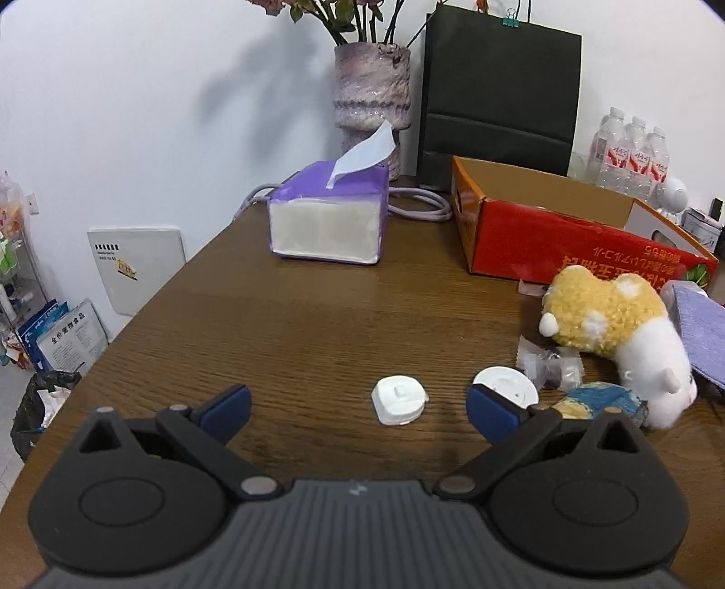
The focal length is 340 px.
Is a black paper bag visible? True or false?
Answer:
true
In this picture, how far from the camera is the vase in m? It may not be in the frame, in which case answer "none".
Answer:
0.445m
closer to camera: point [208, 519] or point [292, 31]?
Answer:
point [208, 519]
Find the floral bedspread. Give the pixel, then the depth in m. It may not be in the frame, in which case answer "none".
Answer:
none
